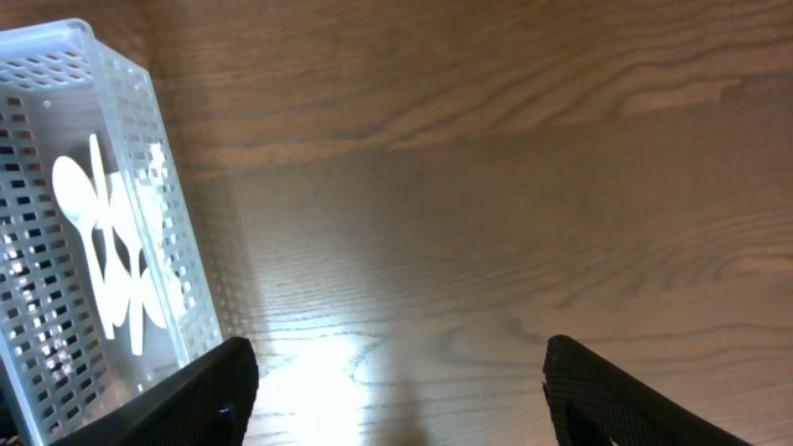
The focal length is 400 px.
- Right or left: which way to slide the gripper toward the white basket seen at [76, 91]?
- Left.
- hmm, the white spoon seen at [76, 196]... left of my hand or right?
- Left.
- vertical offset, wrist-cam image, gripper line to the white basket seen at [76, 91]
- 3.1 centimeters up.
